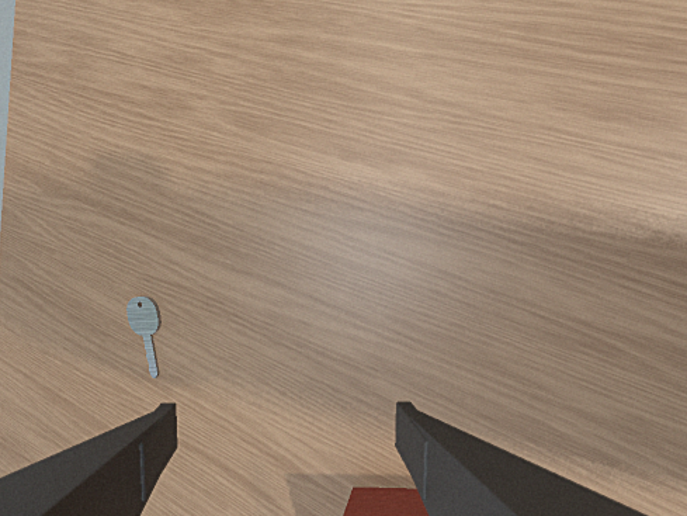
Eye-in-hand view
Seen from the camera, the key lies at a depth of 9.6 in.
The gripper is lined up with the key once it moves 3.9 in to the left and 0.8 in up.
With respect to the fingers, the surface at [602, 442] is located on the right.
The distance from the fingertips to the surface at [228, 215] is 4.9 in.
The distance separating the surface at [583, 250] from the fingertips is 5.6 in.
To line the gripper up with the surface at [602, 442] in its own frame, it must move 0.5 in down.
